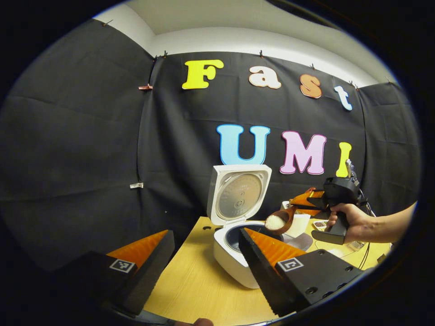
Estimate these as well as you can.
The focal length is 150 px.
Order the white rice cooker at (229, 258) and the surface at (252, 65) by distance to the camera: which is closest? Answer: the white rice cooker at (229, 258)
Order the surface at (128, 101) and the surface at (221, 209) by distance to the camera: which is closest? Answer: the surface at (221, 209)
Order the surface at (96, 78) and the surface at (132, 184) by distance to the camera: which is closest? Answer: the surface at (96, 78)
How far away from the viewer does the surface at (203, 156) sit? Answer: 854 millimetres
